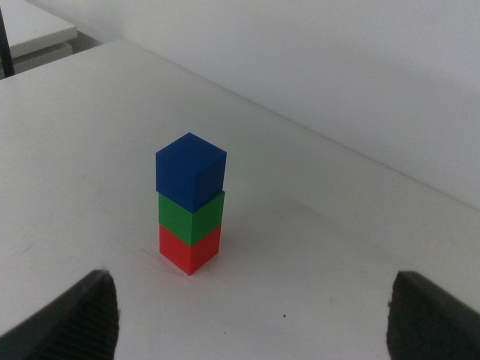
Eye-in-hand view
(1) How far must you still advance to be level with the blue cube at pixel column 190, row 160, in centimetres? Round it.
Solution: Something like 31 cm.
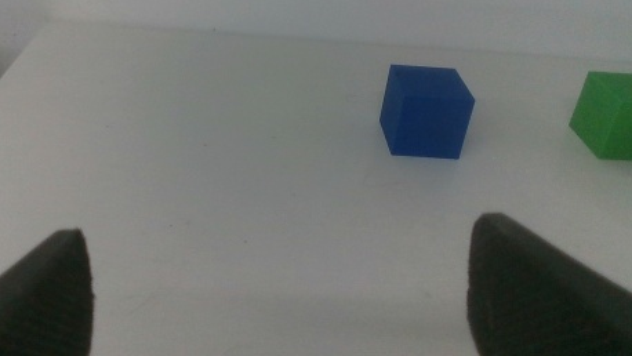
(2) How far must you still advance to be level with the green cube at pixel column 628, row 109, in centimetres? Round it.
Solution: Something like 32 cm.
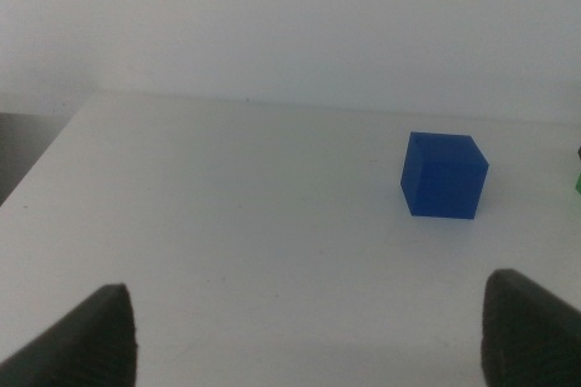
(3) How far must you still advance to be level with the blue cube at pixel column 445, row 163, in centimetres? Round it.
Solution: Something like 31 cm.
